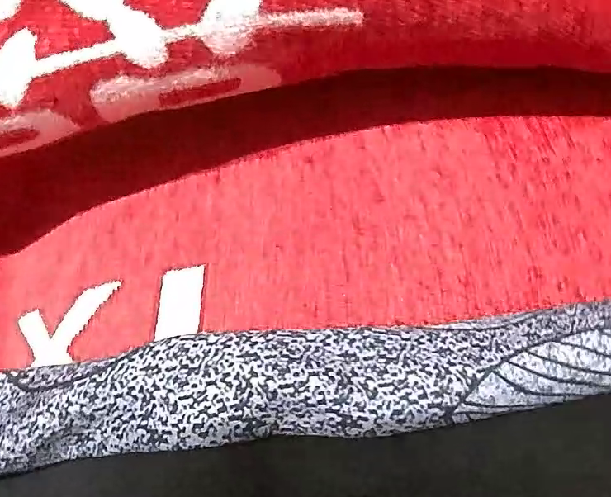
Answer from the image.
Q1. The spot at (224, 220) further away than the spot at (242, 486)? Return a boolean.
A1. True

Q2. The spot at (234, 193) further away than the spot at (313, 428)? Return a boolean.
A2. True

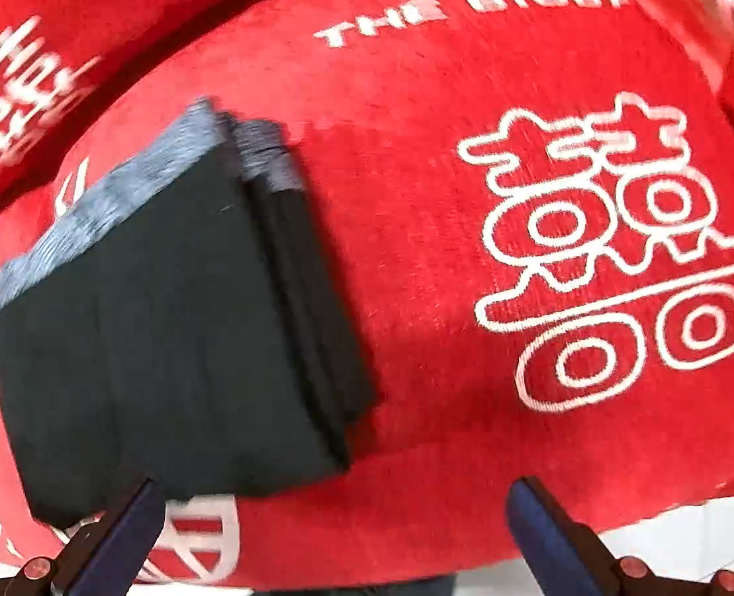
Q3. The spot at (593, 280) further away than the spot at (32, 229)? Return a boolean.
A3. False

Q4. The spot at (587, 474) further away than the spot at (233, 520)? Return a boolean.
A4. False

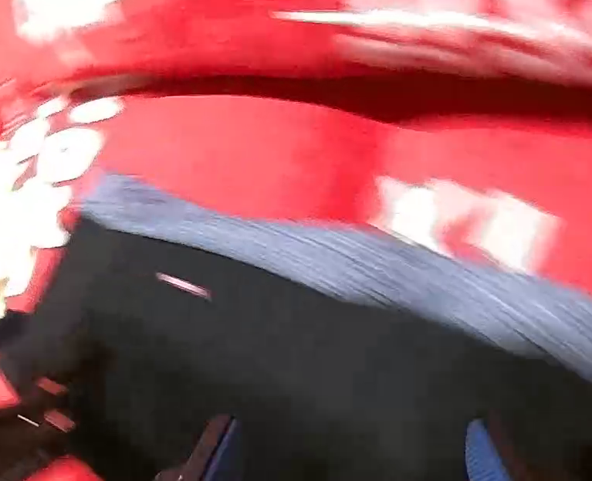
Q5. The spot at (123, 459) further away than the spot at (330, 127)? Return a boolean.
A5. False

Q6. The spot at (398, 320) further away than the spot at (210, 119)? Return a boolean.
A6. False

